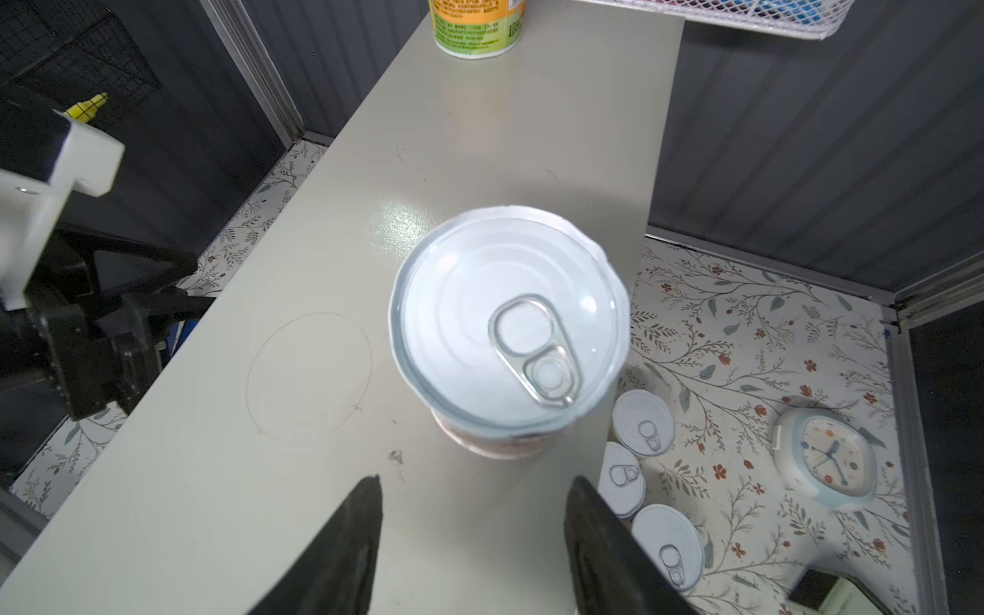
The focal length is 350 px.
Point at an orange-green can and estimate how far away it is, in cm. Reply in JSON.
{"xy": [477, 26], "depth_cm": 25.0}
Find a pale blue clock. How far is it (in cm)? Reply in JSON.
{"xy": [825, 457], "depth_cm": 42.3}
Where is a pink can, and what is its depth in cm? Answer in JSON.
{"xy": [506, 319], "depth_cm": 10.7}
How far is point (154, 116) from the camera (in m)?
0.56
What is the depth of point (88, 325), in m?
0.18
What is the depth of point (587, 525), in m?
0.08
